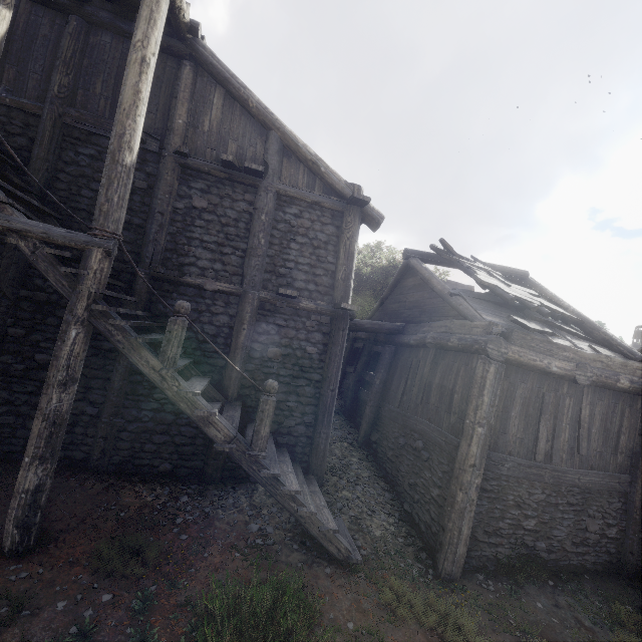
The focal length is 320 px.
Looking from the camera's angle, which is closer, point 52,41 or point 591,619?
point 591,619

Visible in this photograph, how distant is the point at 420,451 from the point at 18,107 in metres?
12.3

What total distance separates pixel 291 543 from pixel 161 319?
569 centimetres

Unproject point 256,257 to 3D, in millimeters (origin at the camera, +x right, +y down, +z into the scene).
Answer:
(-1631, -1606, 8094)

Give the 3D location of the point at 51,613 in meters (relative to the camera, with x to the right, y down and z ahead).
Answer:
(-3.61, 3.92, 4.30)

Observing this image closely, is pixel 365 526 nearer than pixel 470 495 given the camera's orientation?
No

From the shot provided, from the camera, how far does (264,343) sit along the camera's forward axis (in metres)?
8.18

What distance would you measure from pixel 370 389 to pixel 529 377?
603 cm

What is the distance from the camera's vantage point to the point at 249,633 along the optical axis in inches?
183

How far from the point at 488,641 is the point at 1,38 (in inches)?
500

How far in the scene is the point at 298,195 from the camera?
851 centimetres

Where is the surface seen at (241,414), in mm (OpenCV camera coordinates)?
(-1956, 2301, 7875)

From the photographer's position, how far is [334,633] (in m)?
4.93

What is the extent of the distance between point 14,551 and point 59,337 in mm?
3312

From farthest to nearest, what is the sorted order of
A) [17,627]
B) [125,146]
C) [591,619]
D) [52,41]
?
[52,41]
[591,619]
[125,146]
[17,627]

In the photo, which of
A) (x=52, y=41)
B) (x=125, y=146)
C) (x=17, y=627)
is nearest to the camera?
(x=17, y=627)

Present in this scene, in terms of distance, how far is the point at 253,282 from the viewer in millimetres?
8047

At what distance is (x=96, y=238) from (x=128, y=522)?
5.25 m

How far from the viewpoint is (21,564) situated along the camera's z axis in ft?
16.0

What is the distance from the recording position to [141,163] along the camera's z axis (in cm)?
769

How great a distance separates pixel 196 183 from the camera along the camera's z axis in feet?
26.2

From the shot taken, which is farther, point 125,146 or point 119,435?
point 119,435

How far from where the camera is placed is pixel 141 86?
5.72 m
